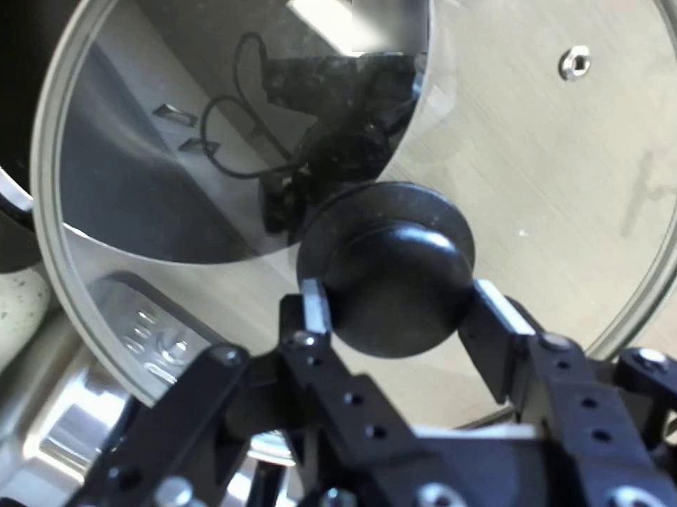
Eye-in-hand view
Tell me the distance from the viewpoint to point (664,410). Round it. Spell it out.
twelve centimetres
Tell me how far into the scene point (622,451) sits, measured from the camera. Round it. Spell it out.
nine centimetres
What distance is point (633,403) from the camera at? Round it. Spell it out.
twelve centimetres
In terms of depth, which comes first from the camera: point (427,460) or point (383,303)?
point (427,460)
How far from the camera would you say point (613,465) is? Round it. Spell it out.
eight centimetres
